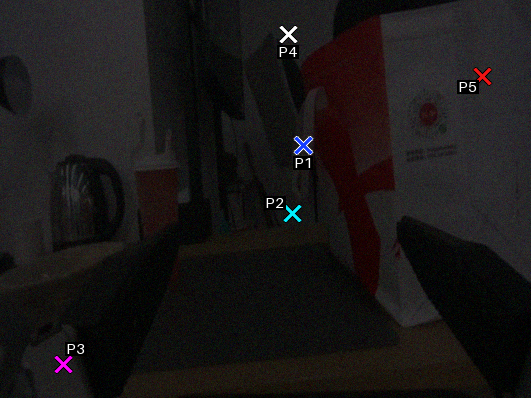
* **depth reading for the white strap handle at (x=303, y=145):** 16.0 in.
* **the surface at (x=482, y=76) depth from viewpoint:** 12.4 in.
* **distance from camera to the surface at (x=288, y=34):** 121.7 in.
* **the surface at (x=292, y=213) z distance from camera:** 137.3 in.
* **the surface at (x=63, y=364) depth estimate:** 2.5 in.
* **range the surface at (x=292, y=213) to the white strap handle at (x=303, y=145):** 121.9 in.
